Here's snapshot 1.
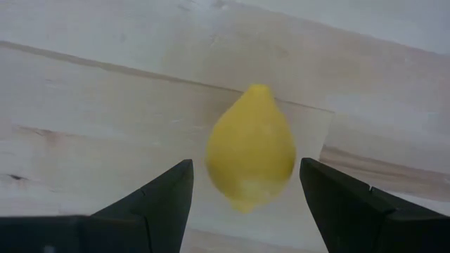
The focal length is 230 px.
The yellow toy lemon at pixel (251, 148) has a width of 41 mm.
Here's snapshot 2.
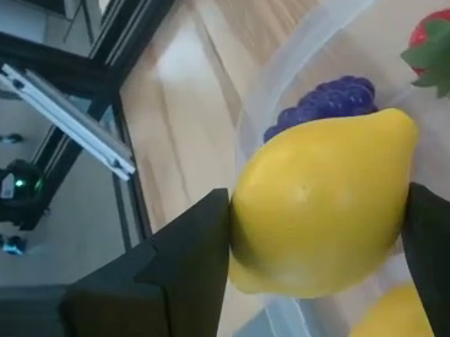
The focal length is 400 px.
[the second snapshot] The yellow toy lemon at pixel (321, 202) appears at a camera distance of 88 mm.
